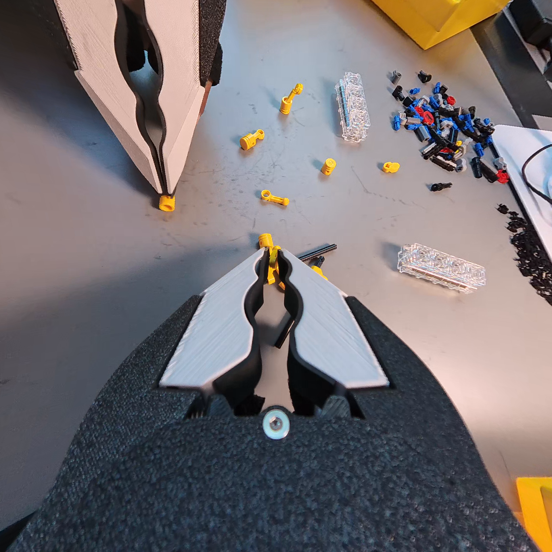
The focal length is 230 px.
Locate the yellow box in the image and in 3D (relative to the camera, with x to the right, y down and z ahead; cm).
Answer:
(430, 17), at (18.4, -30.8, 27.6)

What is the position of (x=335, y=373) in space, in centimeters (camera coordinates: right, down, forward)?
(1.7, 2.8, 6.7)

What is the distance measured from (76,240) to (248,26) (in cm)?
27.7

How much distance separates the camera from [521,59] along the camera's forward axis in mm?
368

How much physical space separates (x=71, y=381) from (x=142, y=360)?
0.303ft

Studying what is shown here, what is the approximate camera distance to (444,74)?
30.3 centimetres

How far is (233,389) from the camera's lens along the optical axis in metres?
0.069

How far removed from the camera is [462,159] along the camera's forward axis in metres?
0.246

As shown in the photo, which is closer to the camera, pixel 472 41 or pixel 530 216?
pixel 530 216

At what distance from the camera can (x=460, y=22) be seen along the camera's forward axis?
12.17 inches

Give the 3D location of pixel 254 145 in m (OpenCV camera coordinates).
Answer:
(-0.019, -0.110, 0.195)

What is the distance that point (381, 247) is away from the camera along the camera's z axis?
0.197 m

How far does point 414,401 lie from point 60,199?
0.214 meters

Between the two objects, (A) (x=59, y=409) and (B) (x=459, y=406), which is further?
(B) (x=459, y=406)

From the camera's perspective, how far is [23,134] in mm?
157

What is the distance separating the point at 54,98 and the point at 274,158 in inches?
6.56

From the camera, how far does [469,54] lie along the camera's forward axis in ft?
1.096

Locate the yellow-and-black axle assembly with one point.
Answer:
(273, 262)

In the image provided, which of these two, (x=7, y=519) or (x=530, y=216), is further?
(x=530, y=216)
